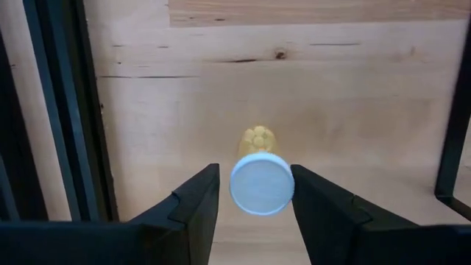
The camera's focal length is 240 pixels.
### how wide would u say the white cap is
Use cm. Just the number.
2.5

